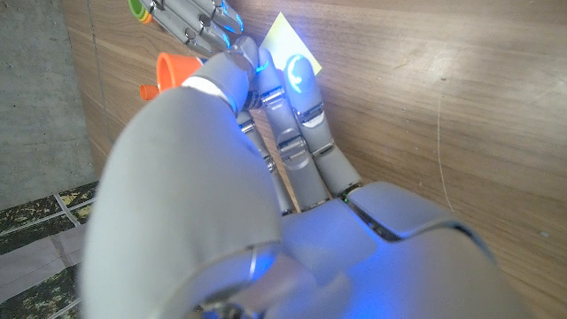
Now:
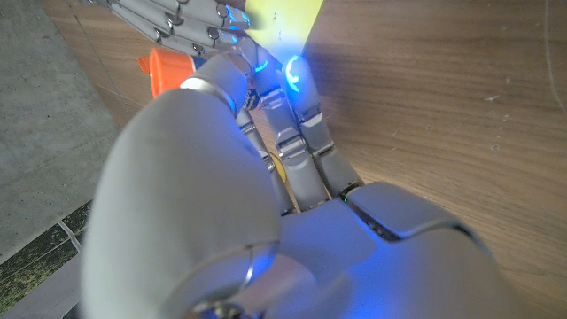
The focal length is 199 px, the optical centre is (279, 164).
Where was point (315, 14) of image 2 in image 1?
hidden
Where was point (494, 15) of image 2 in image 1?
[411, 138]
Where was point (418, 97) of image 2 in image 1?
[364, 180]
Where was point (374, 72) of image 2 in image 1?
hidden
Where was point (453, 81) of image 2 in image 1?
[387, 175]
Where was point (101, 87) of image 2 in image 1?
[88, 96]
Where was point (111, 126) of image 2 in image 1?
[80, 134]
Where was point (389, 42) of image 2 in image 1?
[346, 134]
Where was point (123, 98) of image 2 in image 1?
[107, 112]
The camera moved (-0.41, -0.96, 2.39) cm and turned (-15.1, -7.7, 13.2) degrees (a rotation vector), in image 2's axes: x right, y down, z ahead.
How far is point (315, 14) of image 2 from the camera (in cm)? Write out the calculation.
In image 1: hidden, so can't triangulate
Depth ≈ 17.2 cm
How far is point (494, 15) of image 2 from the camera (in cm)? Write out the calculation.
In image 1: (411, 138)
Lens distortion: small, but non-square pixels can throw off triangulation
Depth ≈ 12.0 cm
